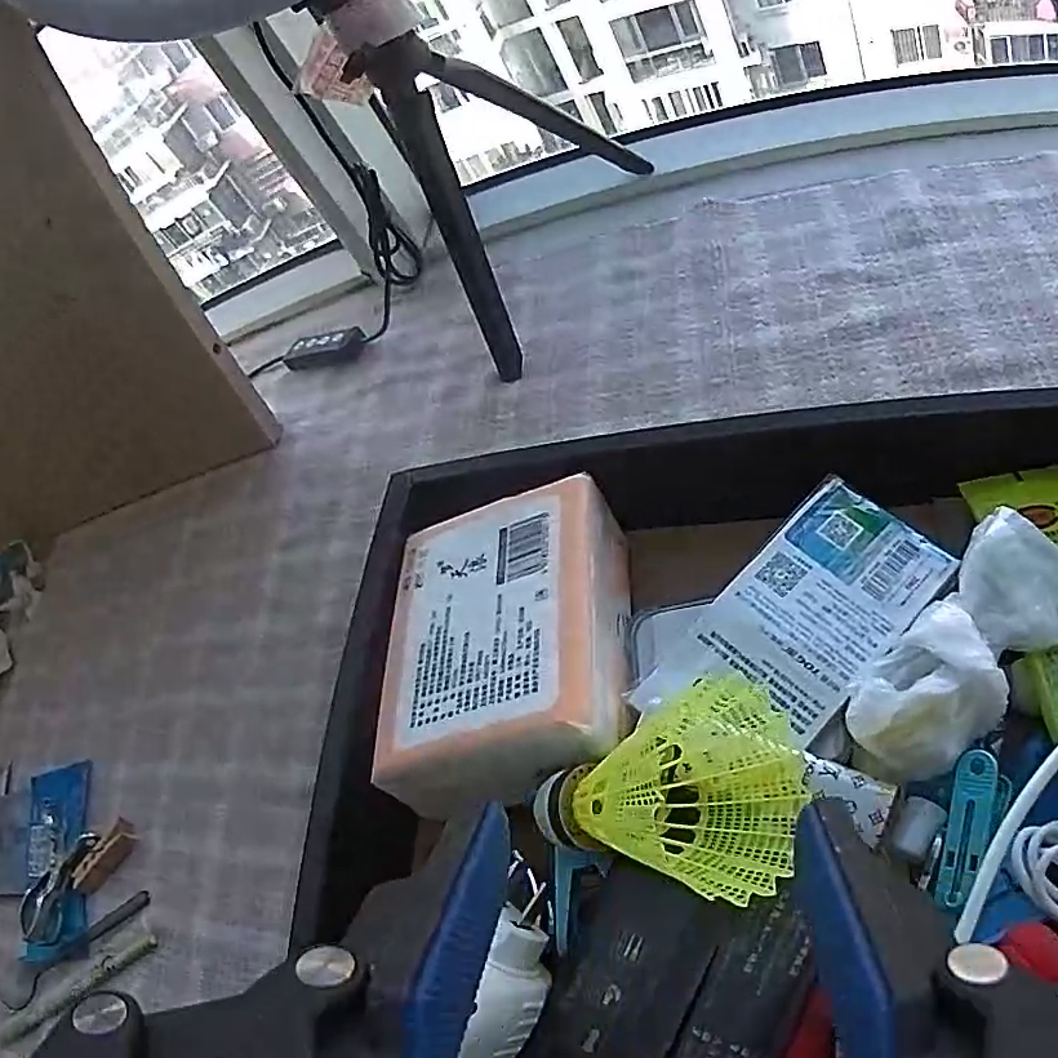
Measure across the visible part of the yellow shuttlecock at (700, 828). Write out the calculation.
Physical span ≈ 5.5 cm
Endpoints: (634, 729), (749, 899)
Apparent span = sqrt((749 - 634)^2 + (899 - 729)^2) = 205 px
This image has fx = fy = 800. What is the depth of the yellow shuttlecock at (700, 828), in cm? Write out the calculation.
Distance = focal length * physical span / apparent span = 800 * 5.5 / 205 = 21.5 cm
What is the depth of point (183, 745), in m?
0.367
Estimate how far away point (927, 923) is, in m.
0.083
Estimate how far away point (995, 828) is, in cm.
20.5
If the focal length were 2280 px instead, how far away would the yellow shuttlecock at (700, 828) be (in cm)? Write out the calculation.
Distance = focal length * physical span / apparent span = 2280 * 5.5 / 205 = 61.2 cm
